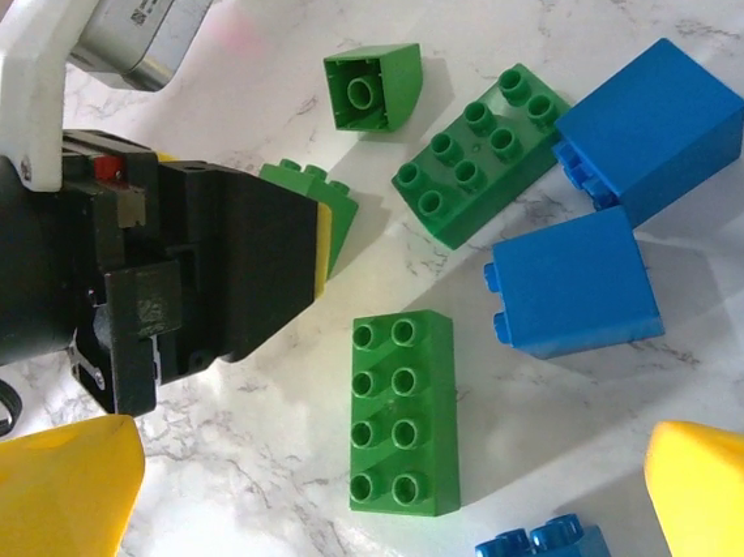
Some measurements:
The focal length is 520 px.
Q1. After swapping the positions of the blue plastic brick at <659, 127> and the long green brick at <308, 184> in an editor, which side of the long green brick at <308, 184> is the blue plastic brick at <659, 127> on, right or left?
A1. Left.

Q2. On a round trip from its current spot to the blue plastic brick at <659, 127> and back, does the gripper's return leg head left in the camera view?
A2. Yes.

